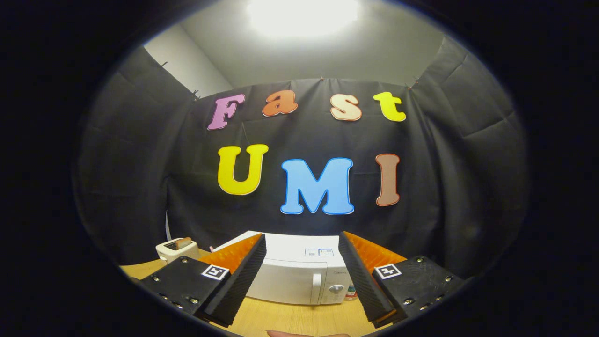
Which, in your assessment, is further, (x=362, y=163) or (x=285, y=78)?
(x=285, y=78)

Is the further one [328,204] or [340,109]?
[340,109]

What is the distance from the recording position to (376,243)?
25.75 inches

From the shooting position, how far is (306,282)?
0.330 meters

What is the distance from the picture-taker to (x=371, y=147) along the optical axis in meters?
0.723

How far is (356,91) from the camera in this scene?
828 mm

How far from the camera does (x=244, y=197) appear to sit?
74.0 cm

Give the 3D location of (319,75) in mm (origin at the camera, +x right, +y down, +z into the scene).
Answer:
(237, -1658, 1772)

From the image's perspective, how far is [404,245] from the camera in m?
0.629

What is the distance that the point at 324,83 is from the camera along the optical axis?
0.873 meters

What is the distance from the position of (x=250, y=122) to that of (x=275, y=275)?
34.77 inches

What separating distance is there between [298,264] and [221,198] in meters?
0.600

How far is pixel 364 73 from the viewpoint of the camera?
159.2cm

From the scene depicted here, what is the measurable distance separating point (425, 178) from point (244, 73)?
103.34 inches

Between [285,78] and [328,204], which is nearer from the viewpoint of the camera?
[328,204]

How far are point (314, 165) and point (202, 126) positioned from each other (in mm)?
837

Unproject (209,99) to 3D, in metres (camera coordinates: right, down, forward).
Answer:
(-0.755, -0.691, 0.914)
